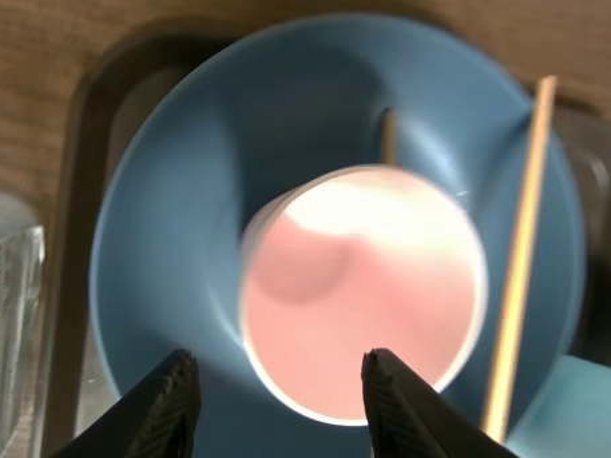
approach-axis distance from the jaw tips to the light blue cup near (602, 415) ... 5.0 cm
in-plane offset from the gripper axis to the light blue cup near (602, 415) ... right 13.2 cm, then down 7.6 cm
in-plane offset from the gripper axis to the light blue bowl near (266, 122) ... left 0.4 cm, then up 2.6 cm
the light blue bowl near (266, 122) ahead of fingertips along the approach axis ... 12.1 cm
